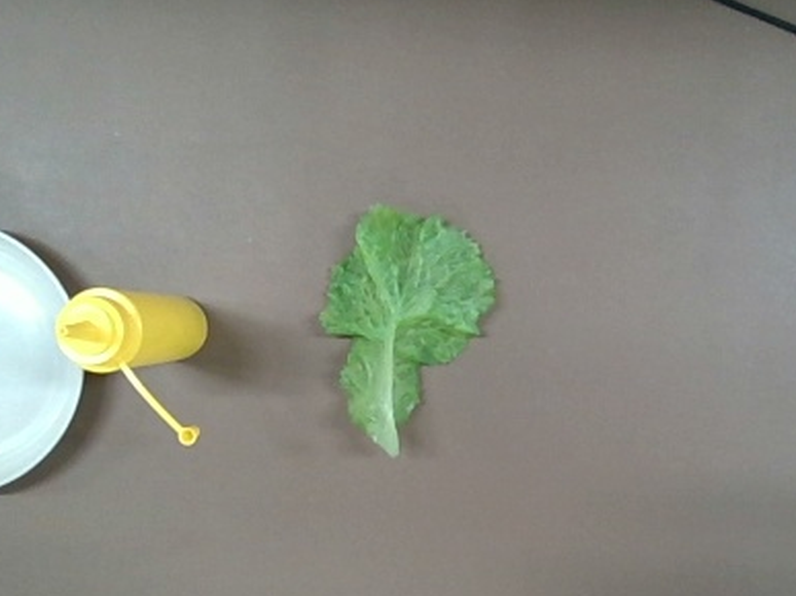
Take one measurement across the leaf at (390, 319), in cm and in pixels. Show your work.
True size ≈ 13.9 cm
Edges: (344, 388), (452, 228)
Size in pixels = sqrt((452 - 344)^2 + (388 - 228)^2) = 193 px
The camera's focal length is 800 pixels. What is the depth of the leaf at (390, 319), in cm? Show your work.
Depth = focal length * true size / size in pixels = 800 * 13.9 / 193 = 57.6 cm
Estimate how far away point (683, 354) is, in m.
0.59
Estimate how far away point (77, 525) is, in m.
0.59
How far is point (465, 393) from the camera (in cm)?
58.9
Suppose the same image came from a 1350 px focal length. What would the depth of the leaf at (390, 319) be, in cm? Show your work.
Depth = focal length * true size / size in pixels = 1350 * 13.9 / 193 = 97.2 cm
